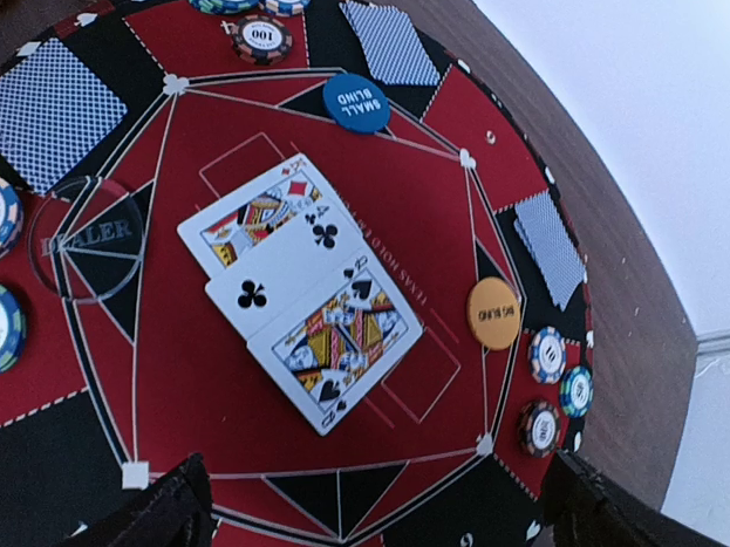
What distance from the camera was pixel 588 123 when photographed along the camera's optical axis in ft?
1.344

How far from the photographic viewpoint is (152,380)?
0.160 metres

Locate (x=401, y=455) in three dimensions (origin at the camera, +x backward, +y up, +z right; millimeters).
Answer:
(-206, -101, 20)

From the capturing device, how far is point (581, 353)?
0.978 feet

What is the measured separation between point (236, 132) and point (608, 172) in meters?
0.426

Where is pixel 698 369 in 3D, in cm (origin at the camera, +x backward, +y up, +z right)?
(-47.5, -15.8, 54.2)

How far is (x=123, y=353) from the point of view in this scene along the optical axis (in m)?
0.156

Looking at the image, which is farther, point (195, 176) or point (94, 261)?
point (195, 176)

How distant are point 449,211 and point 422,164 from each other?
0.037 m

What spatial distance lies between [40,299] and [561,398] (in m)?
0.339

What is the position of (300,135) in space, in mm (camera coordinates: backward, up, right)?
(-224, 82, -38)

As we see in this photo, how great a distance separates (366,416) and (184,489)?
0.439 ft

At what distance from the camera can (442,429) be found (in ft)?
0.727

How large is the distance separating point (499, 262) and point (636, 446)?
274 mm

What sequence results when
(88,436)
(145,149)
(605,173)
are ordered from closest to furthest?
(88,436) → (145,149) → (605,173)

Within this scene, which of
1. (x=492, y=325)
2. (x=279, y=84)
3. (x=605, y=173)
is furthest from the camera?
(x=605, y=173)

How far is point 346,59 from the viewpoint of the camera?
255 mm

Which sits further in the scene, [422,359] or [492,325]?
[492,325]

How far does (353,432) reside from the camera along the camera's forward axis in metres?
0.197

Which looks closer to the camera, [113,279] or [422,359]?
[113,279]

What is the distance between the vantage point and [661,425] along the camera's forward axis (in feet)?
1.177

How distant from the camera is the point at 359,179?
235 millimetres

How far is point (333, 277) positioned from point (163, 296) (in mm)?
87
